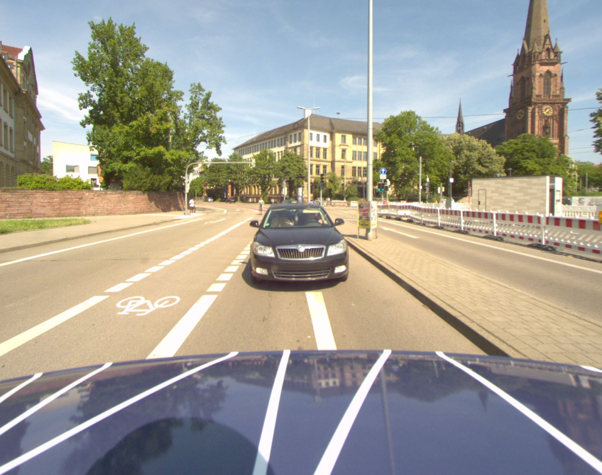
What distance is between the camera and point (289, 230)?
245 inches

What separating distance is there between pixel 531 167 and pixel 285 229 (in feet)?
294

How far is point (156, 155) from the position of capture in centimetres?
2807

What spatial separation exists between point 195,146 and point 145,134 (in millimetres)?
5639

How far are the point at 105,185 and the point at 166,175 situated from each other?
107ft

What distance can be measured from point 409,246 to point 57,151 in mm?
88134

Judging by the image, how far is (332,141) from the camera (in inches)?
3064

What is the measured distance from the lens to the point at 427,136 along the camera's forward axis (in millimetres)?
60031

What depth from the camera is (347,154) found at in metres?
78.2

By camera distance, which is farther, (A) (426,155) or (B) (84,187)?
(A) (426,155)

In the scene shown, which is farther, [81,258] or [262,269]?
[81,258]

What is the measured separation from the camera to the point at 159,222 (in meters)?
20.7

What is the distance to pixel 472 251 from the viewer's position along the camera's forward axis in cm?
961

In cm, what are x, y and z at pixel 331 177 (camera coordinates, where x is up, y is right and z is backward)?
(1448, 711, -7036)

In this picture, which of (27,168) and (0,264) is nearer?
(0,264)

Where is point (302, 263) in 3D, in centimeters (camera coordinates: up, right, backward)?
(-40, 0, -493)

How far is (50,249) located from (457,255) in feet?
45.0

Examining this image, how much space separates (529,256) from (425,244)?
2.88 m

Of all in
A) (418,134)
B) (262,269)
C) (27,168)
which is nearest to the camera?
(262,269)

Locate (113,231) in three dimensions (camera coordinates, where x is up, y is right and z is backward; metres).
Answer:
(0.35, -9.76, -15.09)

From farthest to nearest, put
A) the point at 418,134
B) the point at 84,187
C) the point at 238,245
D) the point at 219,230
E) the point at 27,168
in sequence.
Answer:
the point at 418,134
the point at 27,168
the point at 84,187
the point at 219,230
the point at 238,245

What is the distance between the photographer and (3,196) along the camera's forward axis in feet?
63.7

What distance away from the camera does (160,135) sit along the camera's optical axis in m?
29.7
